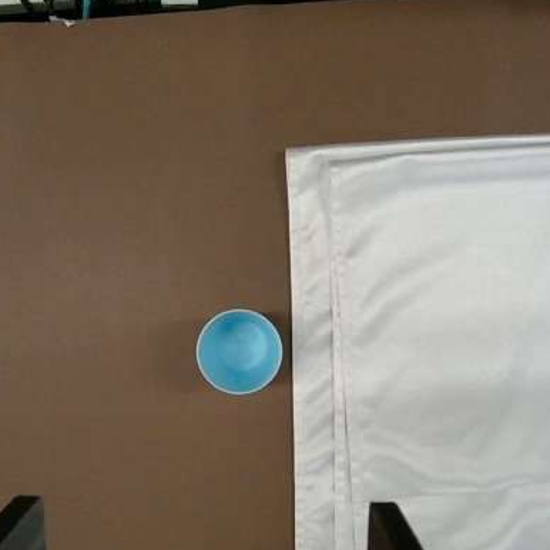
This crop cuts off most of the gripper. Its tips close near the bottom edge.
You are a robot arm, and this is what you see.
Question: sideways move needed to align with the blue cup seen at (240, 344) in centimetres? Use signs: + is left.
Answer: -0.7

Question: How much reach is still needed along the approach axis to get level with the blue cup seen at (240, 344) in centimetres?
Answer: 39.8

